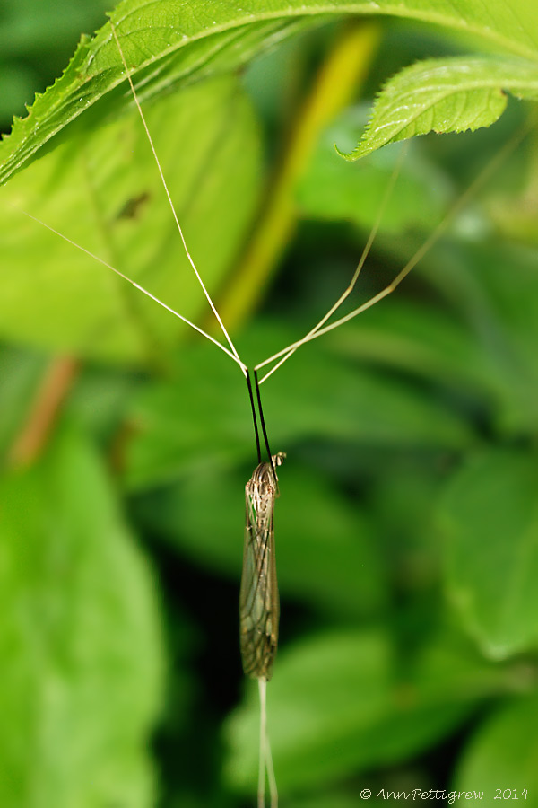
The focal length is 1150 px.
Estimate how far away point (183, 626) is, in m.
0.117
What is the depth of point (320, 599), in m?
0.118
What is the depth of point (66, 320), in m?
0.103
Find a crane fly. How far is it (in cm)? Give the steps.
Location: (259, 572)
Opposite edges: (257, 678), (263, 462)
Apparent size = sqrt((263 - 257)^2 + (678 - 462)^2) = 216 px
Real size ≈ 1.8 cm
Depth = focal length * real size / apparent size = 1150 * 1.8 / 216 = 9.6 cm
